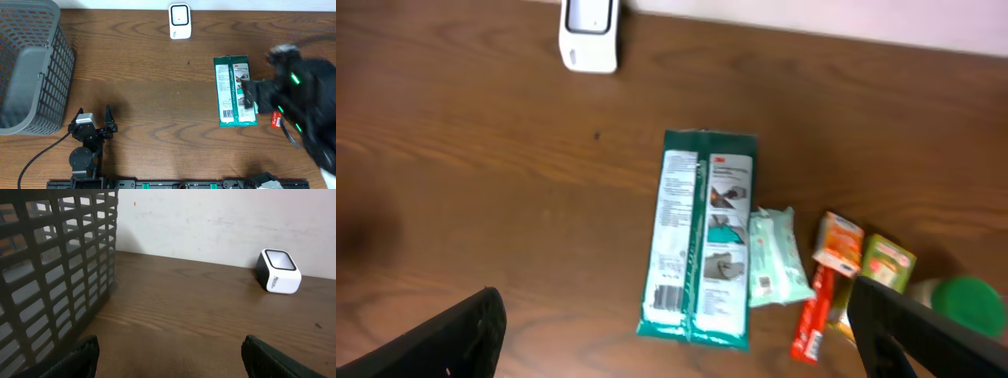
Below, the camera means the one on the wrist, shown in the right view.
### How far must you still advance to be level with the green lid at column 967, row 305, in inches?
About 8.4 inches, forward only.

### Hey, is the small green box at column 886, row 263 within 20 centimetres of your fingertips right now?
Nope

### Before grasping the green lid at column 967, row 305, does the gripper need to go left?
Nope

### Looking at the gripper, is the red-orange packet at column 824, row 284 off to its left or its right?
Right, as far as I can tell.

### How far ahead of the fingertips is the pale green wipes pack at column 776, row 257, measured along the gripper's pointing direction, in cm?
Roughly 30.0 centimetres ahead of the tips.

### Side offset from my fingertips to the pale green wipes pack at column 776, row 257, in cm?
About 14.0 centimetres right.

